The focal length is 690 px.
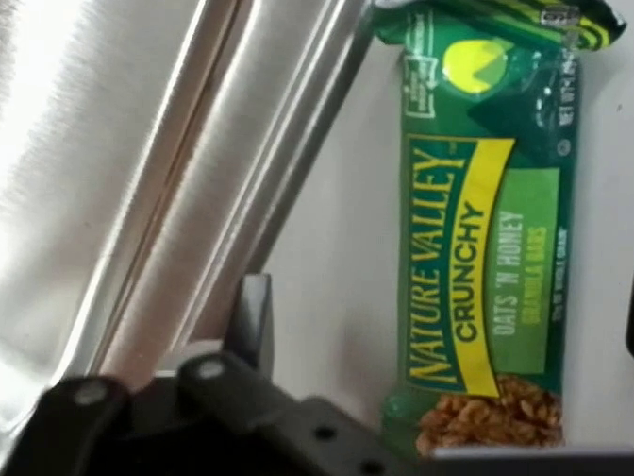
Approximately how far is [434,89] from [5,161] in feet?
0.79

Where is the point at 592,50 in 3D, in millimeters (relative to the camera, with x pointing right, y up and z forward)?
(65, 44, 160)

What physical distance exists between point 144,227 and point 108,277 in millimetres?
35

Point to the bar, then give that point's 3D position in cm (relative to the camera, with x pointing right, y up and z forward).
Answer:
(488,220), at (4.1, 0.4, 16.5)

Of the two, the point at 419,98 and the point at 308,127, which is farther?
the point at 308,127

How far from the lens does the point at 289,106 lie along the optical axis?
18.5 cm

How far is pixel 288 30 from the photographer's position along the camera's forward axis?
0.587ft

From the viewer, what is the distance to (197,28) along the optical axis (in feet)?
0.90

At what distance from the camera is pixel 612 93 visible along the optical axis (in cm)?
17.0

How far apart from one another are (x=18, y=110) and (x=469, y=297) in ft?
0.78

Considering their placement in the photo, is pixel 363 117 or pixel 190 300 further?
pixel 190 300

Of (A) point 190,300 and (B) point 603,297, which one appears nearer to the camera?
(B) point 603,297

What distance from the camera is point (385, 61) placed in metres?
0.18

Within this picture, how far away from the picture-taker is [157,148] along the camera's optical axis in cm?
29.7

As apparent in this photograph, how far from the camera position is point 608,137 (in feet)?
0.57

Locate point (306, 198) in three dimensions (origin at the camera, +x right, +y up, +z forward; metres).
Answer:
(-0.003, 0.011, 0.195)

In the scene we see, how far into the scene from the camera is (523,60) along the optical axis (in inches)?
6.15

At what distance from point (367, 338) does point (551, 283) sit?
0.06 metres
